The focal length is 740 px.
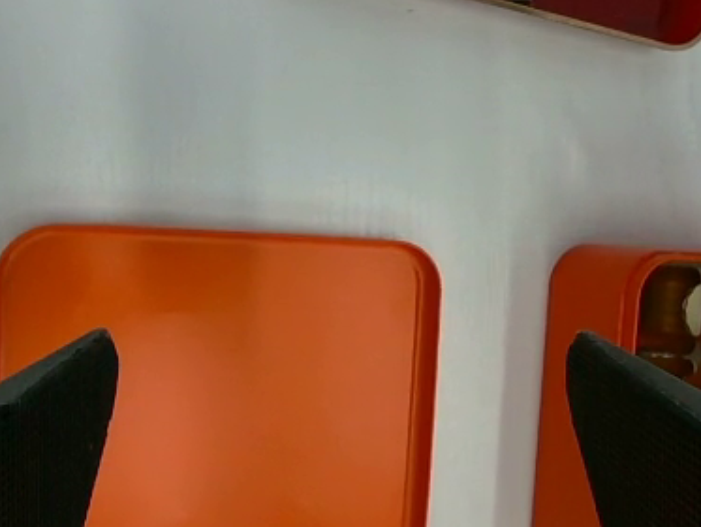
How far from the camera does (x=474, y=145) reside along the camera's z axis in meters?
0.349

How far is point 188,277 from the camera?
0.302m

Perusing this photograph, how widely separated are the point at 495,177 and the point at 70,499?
0.271 m

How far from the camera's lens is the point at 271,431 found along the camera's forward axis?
0.320 metres

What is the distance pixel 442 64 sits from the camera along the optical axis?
1.114ft

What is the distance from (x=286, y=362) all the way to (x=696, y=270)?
0.204m

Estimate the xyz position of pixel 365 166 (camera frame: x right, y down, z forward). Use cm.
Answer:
(0.7, -4.3, 32.9)

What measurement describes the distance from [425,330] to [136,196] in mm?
142

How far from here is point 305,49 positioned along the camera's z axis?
31.5cm

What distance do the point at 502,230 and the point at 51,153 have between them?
20.5cm

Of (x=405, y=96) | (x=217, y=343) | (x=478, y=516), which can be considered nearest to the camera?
(x=217, y=343)

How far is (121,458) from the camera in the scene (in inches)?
11.69

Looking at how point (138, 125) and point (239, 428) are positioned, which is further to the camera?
point (239, 428)

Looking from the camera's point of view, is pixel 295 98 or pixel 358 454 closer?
pixel 295 98

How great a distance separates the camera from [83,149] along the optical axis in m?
0.284

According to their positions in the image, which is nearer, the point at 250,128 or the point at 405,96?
the point at 250,128

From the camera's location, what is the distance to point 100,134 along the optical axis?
0.286 meters

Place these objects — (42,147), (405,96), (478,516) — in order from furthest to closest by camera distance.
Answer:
(478,516) > (405,96) > (42,147)

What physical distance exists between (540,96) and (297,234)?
14.2cm

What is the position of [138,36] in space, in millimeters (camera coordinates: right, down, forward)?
(-83, -89, 289)

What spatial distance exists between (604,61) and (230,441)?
0.857 ft

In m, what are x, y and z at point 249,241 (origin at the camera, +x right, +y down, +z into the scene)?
(-0.042, -0.009, 0.309)

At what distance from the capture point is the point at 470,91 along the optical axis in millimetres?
346
